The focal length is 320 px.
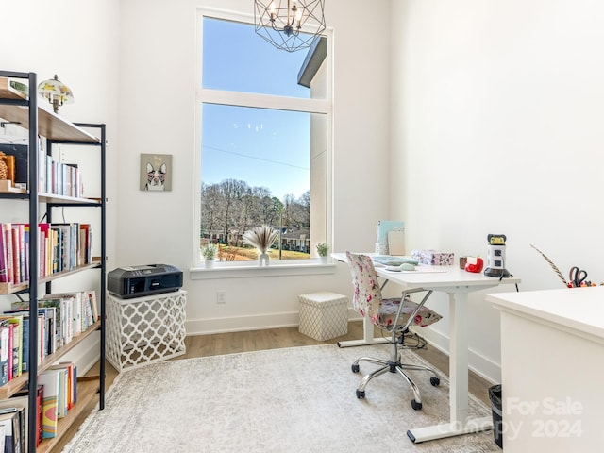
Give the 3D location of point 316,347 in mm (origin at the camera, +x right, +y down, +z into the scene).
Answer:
(124, 1031, 2699)

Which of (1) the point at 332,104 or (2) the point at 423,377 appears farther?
(1) the point at 332,104

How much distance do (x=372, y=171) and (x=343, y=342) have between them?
71.6 inches

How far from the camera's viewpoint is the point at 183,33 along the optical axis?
3.00 metres

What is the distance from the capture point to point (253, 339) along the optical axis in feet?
9.54

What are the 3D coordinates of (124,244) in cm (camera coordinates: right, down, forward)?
(-161, 17, 288)

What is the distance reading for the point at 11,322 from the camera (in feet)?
3.80

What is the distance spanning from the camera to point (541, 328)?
0.81 metres

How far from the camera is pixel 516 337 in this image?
0.88 metres

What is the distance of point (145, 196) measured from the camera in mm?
2922

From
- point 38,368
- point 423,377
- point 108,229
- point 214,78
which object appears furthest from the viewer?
point 214,78

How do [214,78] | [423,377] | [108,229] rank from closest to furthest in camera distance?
[423,377]
[108,229]
[214,78]

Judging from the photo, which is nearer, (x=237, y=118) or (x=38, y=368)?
(x=38, y=368)

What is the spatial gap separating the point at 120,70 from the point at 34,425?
2.83 m

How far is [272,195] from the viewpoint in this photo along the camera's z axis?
3.38 meters

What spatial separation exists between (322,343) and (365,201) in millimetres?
1563

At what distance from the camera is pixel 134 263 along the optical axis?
2.90 metres

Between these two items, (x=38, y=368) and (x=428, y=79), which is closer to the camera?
(x=38, y=368)

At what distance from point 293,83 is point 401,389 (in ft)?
9.83

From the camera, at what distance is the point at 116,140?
284 centimetres

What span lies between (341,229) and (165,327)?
1.91m

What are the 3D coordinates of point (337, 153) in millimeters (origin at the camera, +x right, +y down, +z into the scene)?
(378, -782, 3396)

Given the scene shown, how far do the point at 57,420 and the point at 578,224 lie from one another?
2746 mm
